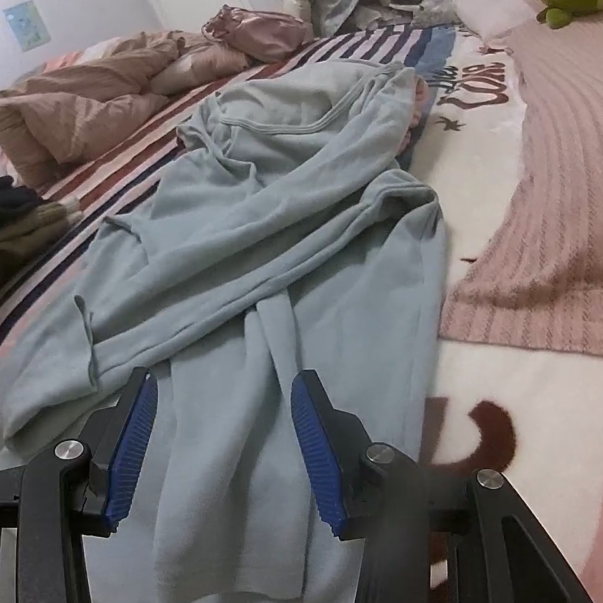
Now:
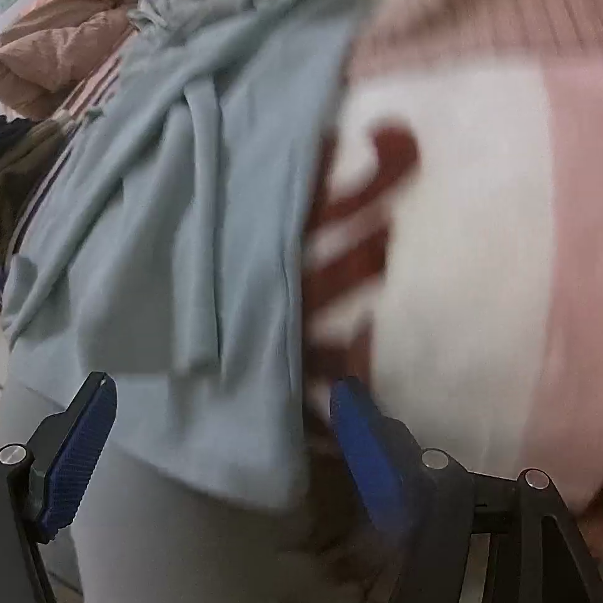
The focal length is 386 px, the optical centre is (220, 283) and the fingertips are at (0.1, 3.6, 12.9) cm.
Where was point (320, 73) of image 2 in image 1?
[419, 323]
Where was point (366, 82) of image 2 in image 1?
[464, 349]
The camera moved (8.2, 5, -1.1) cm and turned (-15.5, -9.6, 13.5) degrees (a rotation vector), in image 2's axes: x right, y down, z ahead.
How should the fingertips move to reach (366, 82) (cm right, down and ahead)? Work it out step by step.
Match in image 1: (464, 349)
Lens distortion: too large to triangulate
Estimated depth ≈ 15.5 cm
Right of the camera ≈ 6.9 cm
Down from the camera ≈ -9.5 cm
Offset = (right, down, depth) - fingertips = (6.9, -9.5, 15.5) - (0.1, 3.6, 12.9) = (6.8, -13.1, 2.6) cm
Would the fingertips close on that exact spot? no
